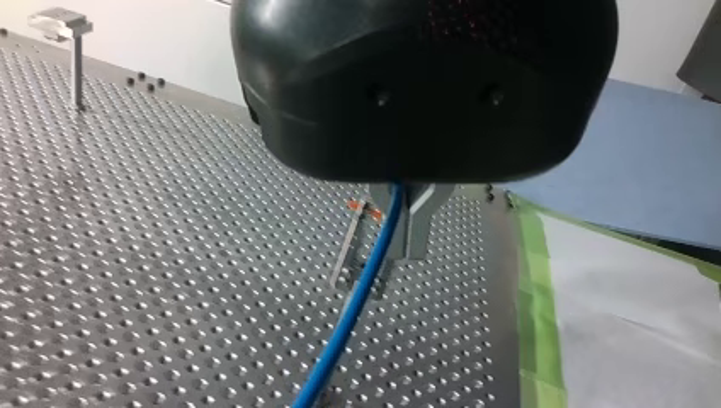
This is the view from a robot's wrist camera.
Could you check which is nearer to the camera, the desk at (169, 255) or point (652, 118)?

desk at (169, 255)

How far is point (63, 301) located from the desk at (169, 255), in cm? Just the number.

9.2

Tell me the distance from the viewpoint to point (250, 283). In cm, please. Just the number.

44.7

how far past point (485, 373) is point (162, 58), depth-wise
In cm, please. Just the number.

75.5

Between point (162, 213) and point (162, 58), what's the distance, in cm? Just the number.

82.6

